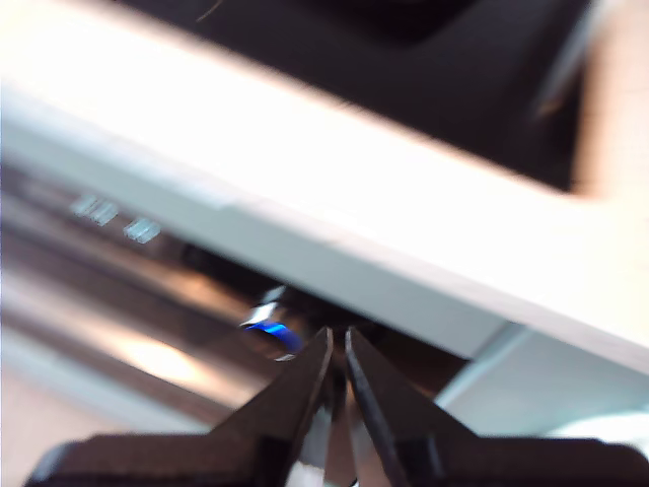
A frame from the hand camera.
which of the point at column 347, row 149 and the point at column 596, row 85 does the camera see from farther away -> the point at column 596, row 85
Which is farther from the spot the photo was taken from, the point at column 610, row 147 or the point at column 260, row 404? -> the point at column 610, row 147
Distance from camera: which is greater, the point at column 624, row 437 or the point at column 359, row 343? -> the point at column 624, row 437
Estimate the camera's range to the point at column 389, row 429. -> 0.079 m
